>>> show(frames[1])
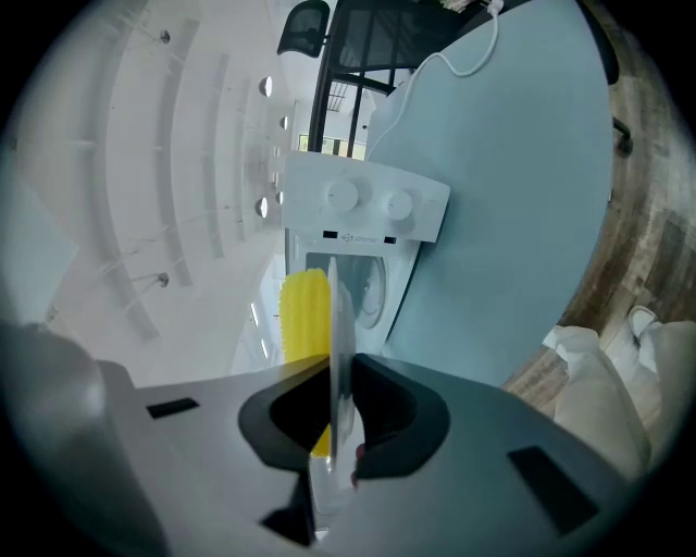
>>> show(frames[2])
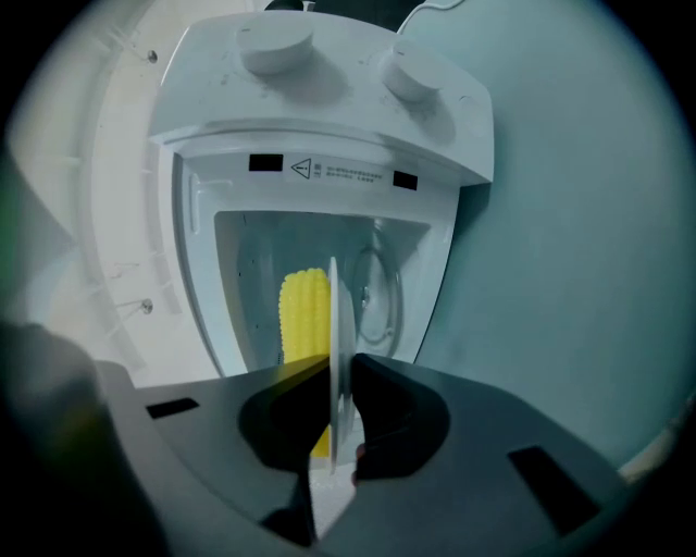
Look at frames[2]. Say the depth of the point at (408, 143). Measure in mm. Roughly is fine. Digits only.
80
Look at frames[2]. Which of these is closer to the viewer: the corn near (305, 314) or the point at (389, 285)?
corn near (305, 314)
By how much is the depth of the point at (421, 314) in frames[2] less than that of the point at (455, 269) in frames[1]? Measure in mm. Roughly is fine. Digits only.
60
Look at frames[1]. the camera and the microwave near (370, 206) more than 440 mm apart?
No
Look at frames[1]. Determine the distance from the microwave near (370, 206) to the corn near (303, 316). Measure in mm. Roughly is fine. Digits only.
161
